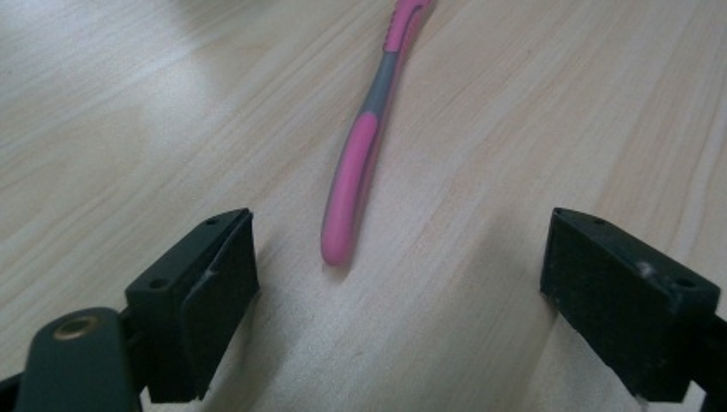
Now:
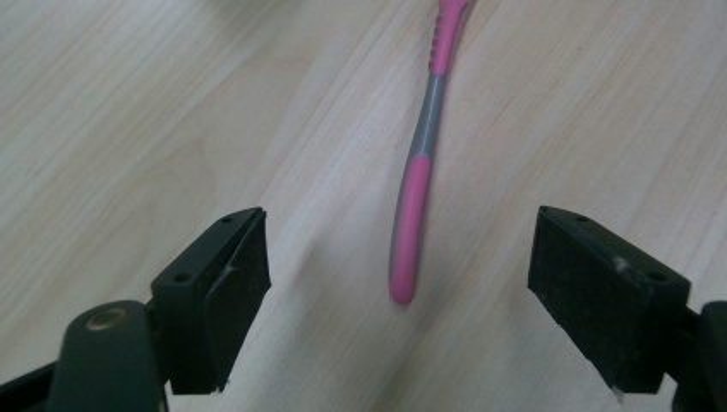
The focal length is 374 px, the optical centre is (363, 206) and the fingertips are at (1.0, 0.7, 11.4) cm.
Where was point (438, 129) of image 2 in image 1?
[388, 96]
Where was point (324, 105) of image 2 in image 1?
[276, 83]
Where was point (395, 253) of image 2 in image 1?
[330, 210]
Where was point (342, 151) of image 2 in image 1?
[288, 121]
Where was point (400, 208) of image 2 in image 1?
[341, 161]
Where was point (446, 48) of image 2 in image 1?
[400, 32]
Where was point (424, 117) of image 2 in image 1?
[375, 82]
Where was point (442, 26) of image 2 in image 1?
[396, 16]
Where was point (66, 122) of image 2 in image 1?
out of view
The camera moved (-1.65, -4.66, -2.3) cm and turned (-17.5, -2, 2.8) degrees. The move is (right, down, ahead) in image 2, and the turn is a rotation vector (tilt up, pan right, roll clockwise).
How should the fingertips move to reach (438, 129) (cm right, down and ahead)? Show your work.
Same point in image 1: (388, 96)
Lens distortion: small
With the camera's turn undone = (388, 96) rotated by (17.5, 2, -2.8) degrees = (397, -47)
Disparity in y = -47 - 129 = -176 px
Pixels from centre = -47 - 206 = -253 px
Depth = (focal length * move down - pixels from centre * move ahead) / disparity = (374 * (-4.66) - (-253) * (-2.3)) / (-176) = (-1742.84 - 581.9) / (-176) = -2324.74 / (-176) = 13.2 cm
Right of the camera = (x - centre x) * depth / focal length = (438 - 363) * 13.2 / 374 = 2.6 cm
Down from the camera = (y - centre y) * depth / focal length = (129 - 206) * 13.2 / 374 = -2.7 cm
From the fingertips = (right, down, depth) - fingertips = (2.6, -2.7, 13.2) - (1.0, 0.7, 11.4) = (1.6, -3.4, 1.8) cm
Would the fingertips close on that exact spot? no
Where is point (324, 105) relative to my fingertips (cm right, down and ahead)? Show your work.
Same point in image 1: (276, 83)
Lens distortion: small
With the camera's turn undone = (276, 83) rotated by (17.5, 2, -2.8) degrees = (267, -56)
Disparity in y = -56 - 105 = -161 px
Pixels from centre = -56 - 206 = -262 px
Depth = (focal length * move down - pixels from centre * move ahead) / disparity = (374 * (-4.66) - (-262) * (-2.3)) / (-161) = (-1742.84 - 602.6) / (-161) = -2345.44 / (-161) = 14.6 cm
Right of the camera = (x - centre x) * depth / focal length = (324 - 363) * 14.6 / 374 = -1.5 cm
Down from the camera = (y - centre y) * depth / focal length = (105 - 206) * 14.6 / 374 = -3.9 cm
From the fingertips = (right, down, depth) - fingertips = (-1.5, -3.9, 14.6) - (1.0, 0.7, 11.4) = (-2.5, -4.6, 3.2) cm
Would the fingertips close on that exact spot? no
